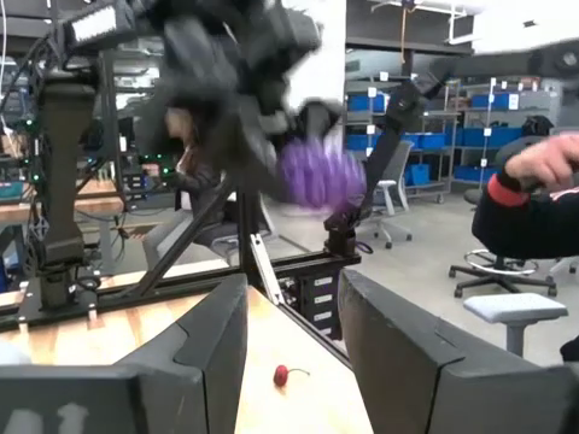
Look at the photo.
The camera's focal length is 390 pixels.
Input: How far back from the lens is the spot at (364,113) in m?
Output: 5.1
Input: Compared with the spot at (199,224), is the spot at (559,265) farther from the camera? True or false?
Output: true
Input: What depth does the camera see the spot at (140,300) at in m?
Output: 0.7
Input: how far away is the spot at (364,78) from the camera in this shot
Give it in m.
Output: 5.3
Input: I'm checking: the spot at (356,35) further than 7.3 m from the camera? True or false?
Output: false
